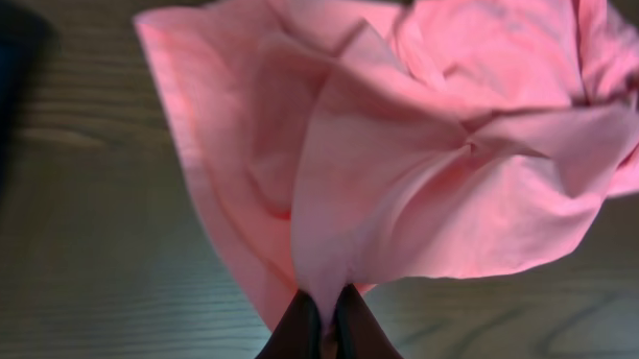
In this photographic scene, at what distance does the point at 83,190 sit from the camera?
271 millimetres

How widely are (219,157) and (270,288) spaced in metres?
0.116

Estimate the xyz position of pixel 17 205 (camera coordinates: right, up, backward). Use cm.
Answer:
(-23.3, -2.0, -26.5)

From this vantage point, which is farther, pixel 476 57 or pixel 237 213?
pixel 476 57

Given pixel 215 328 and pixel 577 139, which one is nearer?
pixel 215 328

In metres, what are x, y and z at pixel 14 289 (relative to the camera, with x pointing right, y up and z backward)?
(-0.234, -0.084, -0.263)

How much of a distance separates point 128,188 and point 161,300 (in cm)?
9.5

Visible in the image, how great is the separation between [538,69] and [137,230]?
15.10 inches

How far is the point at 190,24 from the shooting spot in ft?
0.895

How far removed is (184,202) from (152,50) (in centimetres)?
12.5

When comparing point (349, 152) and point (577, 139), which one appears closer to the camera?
point (349, 152)

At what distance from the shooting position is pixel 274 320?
0.917 ft

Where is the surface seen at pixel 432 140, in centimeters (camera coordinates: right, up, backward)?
(9.8, 3.4, -29.1)

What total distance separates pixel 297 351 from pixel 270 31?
274 mm

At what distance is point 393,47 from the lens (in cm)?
29.9

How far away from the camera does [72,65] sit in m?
0.272

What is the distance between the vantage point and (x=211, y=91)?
11.03 inches

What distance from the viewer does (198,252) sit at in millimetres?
284

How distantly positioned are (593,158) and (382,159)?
0.670ft

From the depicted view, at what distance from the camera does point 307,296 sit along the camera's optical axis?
82 mm

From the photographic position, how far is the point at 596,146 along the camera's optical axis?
306mm
